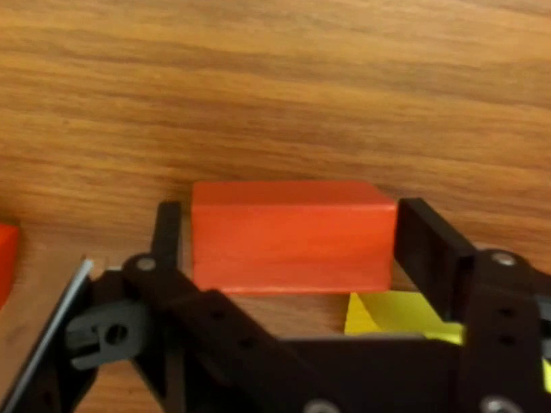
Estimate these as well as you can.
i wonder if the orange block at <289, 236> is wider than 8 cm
No
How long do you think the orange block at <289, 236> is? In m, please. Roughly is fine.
0.06
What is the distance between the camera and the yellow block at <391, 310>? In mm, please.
162
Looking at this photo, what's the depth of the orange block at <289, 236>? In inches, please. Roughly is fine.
6
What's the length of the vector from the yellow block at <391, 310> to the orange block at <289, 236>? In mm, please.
49
